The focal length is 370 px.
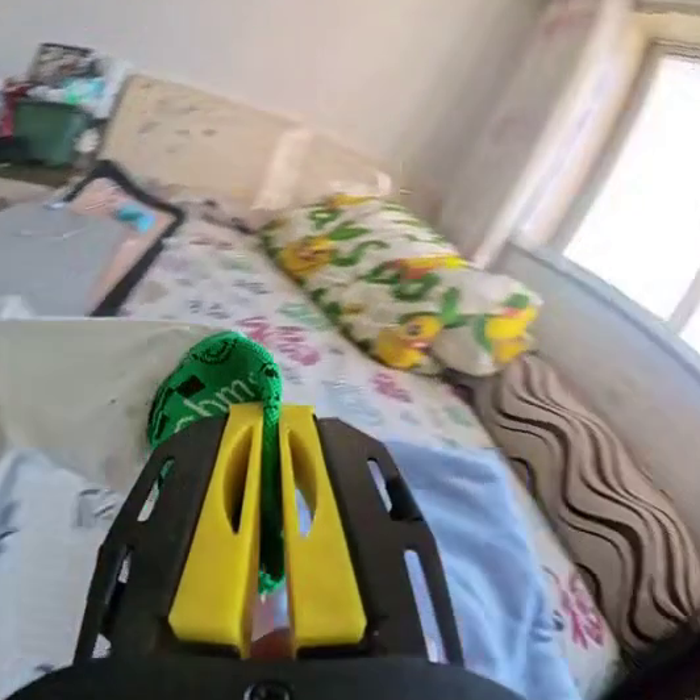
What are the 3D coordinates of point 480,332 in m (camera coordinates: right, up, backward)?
(0.448, 0.069, -1.253)

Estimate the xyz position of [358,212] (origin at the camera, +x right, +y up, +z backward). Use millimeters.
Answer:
(54, 636, -1692)

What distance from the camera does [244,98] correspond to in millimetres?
2034

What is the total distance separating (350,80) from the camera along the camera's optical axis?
2170 millimetres

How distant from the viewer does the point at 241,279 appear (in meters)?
1.312

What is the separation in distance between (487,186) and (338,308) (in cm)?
132.8

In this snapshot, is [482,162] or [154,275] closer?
[154,275]

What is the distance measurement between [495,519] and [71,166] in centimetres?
255.2

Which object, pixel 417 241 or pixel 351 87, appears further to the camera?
pixel 351 87

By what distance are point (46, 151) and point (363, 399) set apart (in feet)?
7.231

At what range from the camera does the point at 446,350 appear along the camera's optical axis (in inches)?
51.31

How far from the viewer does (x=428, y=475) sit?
443mm

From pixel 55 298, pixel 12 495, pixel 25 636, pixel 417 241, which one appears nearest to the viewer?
pixel 25 636

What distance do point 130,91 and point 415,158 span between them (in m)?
1.933

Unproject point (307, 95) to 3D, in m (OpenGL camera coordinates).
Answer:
(-0.199, 1.666, -2.145)

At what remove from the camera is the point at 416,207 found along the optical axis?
2673mm

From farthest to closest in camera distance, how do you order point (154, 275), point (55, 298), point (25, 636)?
point (154, 275) → point (55, 298) → point (25, 636)

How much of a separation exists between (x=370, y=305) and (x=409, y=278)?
183 mm

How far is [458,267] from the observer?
4.612ft

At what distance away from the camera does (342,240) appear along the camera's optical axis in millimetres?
1559

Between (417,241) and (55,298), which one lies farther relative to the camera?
(417,241)

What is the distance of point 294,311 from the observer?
1266mm

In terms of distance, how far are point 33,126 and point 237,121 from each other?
4.028ft
